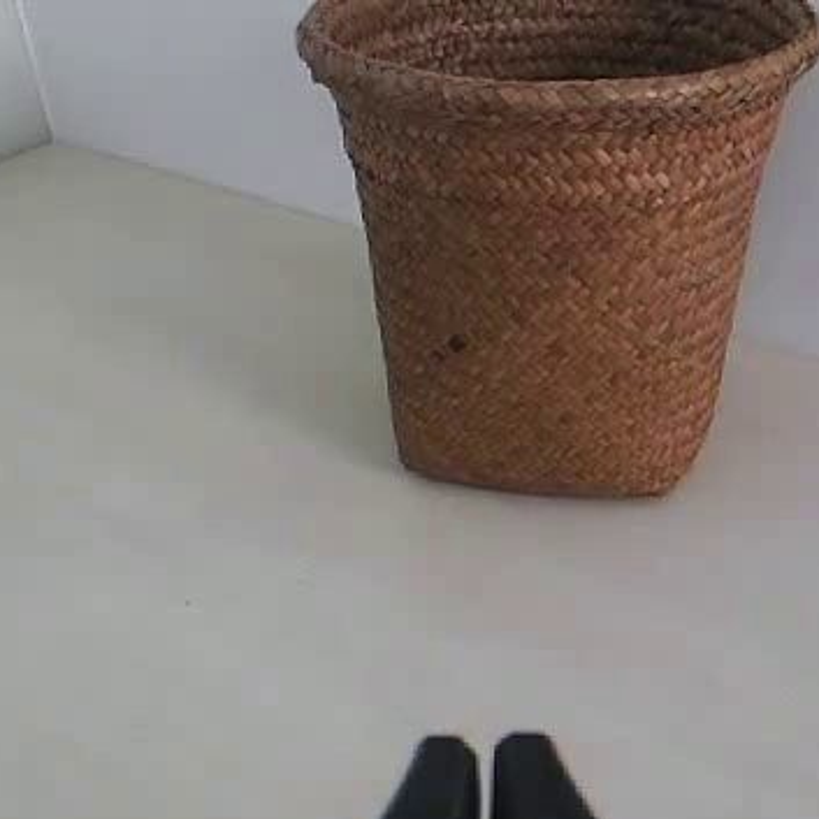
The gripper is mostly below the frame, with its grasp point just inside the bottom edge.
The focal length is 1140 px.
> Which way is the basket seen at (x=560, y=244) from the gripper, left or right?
right
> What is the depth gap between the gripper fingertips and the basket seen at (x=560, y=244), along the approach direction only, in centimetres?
44.1
